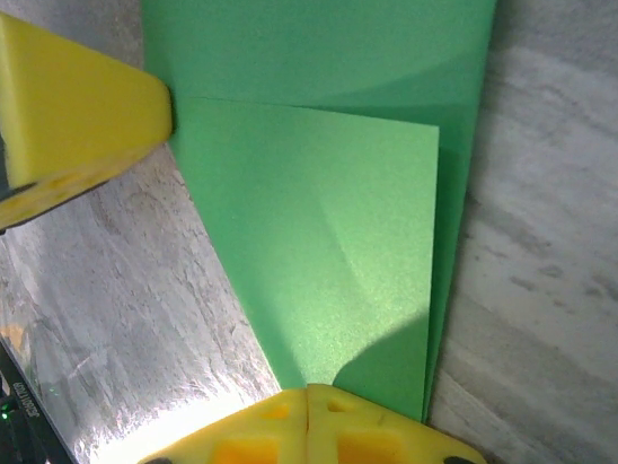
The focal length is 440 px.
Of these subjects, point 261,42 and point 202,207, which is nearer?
point 261,42

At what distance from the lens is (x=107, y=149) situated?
3.99 inches

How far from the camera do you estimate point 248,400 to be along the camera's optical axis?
0.373ft

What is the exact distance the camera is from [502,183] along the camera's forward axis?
61 millimetres

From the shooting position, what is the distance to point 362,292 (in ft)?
0.257

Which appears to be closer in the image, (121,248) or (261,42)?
(261,42)

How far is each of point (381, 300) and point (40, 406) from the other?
1.060 ft

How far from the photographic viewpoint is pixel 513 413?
65 mm

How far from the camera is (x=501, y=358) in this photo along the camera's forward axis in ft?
0.212

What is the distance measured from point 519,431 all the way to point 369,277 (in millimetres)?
32

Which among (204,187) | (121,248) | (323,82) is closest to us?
(323,82)

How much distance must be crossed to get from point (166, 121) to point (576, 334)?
0.325ft

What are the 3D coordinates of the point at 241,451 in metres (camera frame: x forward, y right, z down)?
(0.071, -0.011, 0.036)

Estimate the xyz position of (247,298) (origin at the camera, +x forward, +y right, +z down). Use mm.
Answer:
(105, -15, 16)

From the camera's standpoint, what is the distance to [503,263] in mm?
62

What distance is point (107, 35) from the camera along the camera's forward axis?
13.5cm

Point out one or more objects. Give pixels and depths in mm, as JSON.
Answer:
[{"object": "green paper", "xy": [336, 232], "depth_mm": 80}]

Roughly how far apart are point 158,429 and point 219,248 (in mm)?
90
